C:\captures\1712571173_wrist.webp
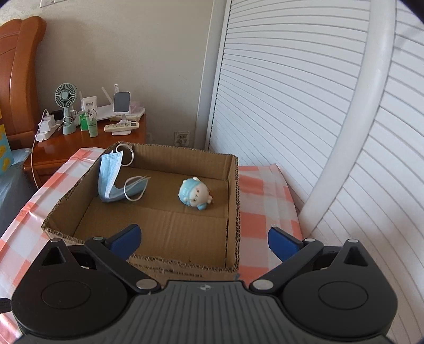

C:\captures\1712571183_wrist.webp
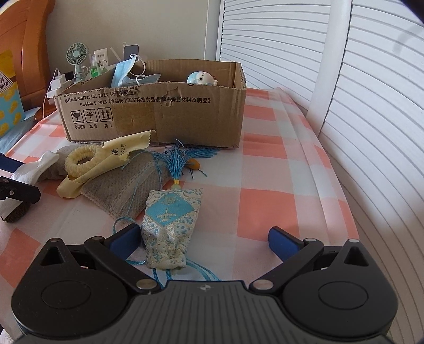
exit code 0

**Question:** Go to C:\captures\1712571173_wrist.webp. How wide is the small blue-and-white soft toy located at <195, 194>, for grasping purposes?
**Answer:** Around 2.3 in

